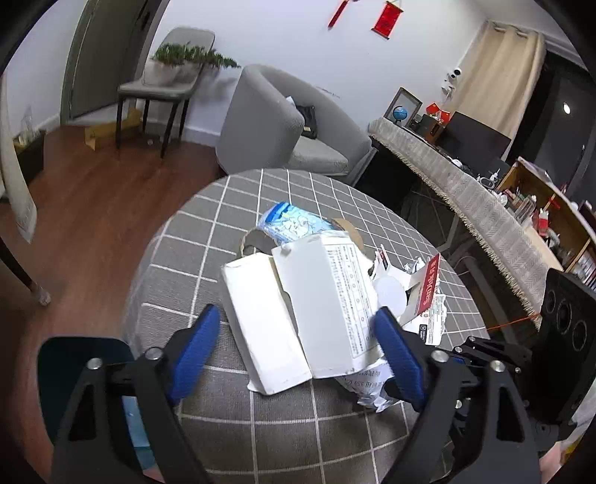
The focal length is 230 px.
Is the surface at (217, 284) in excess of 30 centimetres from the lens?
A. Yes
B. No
B
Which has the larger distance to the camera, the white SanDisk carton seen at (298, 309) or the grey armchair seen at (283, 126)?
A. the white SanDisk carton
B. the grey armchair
B
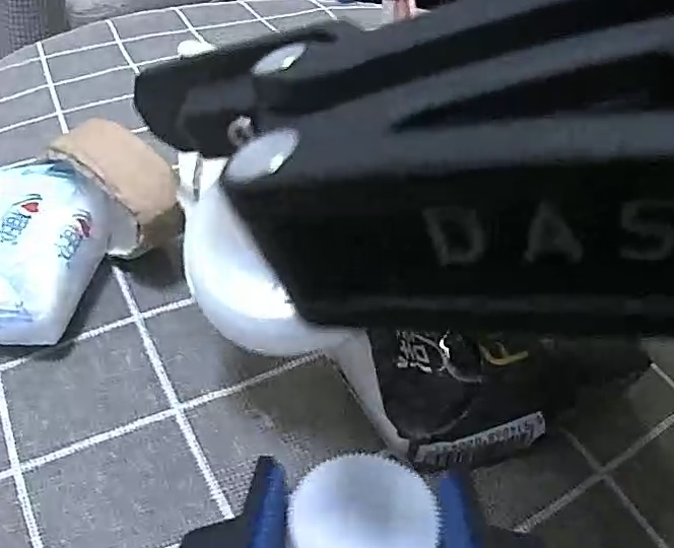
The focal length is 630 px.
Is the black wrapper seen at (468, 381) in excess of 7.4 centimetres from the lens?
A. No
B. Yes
B
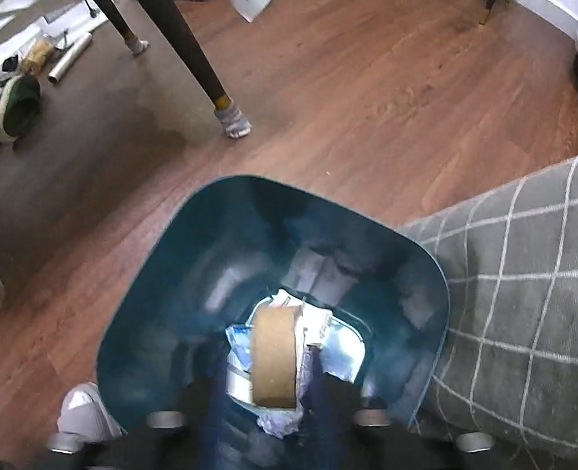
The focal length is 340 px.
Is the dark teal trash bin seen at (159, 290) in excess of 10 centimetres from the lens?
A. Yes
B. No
A
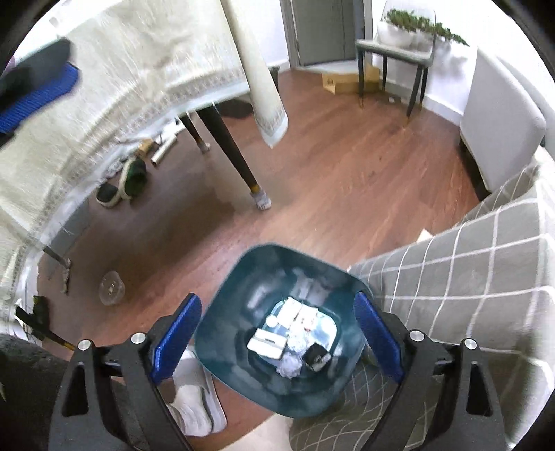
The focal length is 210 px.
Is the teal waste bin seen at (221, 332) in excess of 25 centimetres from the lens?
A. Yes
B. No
A
